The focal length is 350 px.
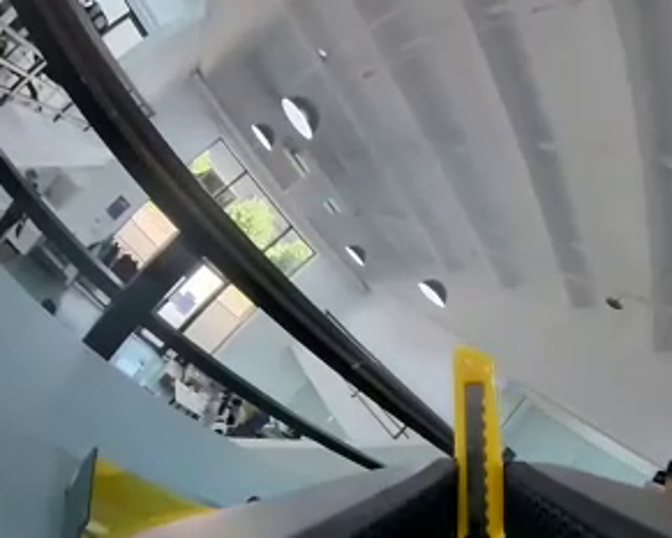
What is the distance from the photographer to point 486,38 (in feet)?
8.944

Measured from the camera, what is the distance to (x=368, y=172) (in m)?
6.566

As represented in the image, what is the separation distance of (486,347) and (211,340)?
19.752ft

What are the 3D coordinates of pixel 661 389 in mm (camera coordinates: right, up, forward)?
(3973, -1546, 2924)

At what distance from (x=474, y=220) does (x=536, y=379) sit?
2675mm

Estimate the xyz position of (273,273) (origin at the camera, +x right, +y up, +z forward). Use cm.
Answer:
(-12.3, -0.9, 72.9)

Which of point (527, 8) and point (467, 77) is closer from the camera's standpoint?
point (527, 8)

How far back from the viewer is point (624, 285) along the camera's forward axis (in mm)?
3241

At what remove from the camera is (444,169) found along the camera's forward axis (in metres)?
4.655

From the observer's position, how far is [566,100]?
8.248 ft

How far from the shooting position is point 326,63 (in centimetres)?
508.5

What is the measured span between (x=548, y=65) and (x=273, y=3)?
388.3 centimetres

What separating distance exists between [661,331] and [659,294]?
735 mm

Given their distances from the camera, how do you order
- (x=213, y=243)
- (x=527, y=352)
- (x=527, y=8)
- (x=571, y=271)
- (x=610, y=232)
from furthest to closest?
1. (x=527, y=352)
2. (x=571, y=271)
3. (x=610, y=232)
4. (x=527, y=8)
5. (x=213, y=243)

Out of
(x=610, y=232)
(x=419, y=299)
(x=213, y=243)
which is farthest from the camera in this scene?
(x=419, y=299)

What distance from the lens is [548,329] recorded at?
15.556 ft

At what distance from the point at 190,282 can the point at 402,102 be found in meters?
5.975

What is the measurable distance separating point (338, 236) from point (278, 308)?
23.797 feet

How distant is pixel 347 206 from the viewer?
764.1 centimetres

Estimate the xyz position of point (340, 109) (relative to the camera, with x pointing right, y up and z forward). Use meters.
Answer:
(-0.035, 2.589, 5.695)

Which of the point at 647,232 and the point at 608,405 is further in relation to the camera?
the point at 608,405

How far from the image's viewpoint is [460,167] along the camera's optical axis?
4.576 metres
